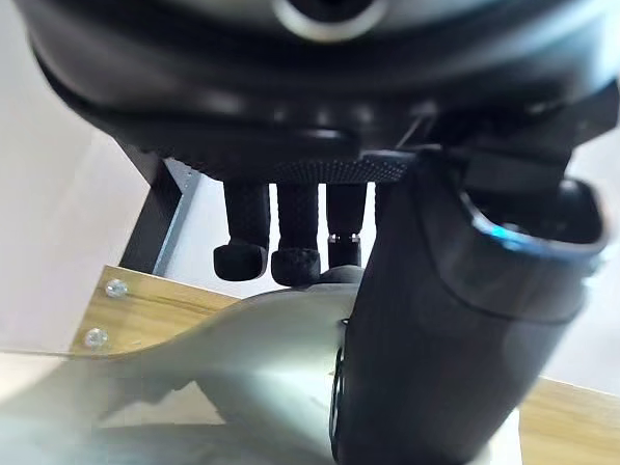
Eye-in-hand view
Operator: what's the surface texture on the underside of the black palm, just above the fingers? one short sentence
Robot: It has a fine dotted, mesh-like texture.
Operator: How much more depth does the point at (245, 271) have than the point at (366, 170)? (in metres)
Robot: 0.049 metres
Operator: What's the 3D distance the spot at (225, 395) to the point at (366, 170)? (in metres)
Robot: 0.127 metres
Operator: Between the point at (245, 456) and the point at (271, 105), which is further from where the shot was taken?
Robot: the point at (245, 456)
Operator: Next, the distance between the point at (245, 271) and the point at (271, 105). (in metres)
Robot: 0.081 metres
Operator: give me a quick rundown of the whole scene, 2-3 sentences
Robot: A black robotic hand fills the top and right of the view, with its fingers pointing down and a thick black part on the right. Below it is a pale, glossy curved object with shadows and reflections on it. Behind are a light wood-look strip, a dark frame piece and a pale background.
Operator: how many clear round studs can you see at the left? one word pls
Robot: Two
